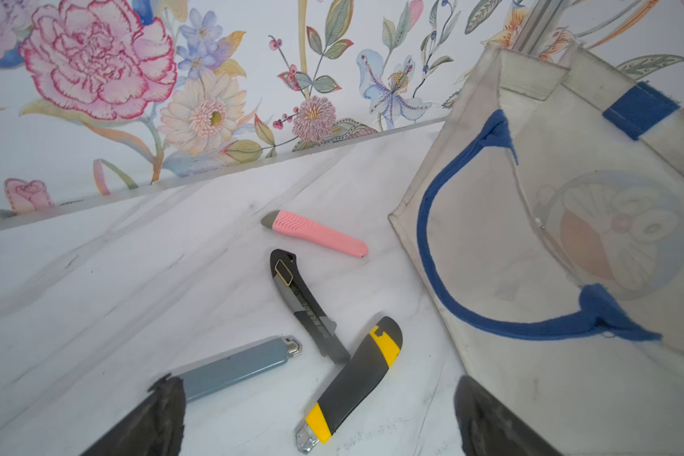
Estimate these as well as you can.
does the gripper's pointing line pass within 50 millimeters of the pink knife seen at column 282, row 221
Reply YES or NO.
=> NO
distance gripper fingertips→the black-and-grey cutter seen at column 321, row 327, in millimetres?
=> 233 millimeters
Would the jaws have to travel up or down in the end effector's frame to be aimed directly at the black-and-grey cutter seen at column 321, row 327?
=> down
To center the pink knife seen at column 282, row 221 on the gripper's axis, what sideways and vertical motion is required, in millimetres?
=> left by 56 millimeters, down by 70 millimeters
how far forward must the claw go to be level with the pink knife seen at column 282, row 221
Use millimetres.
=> 303 millimeters
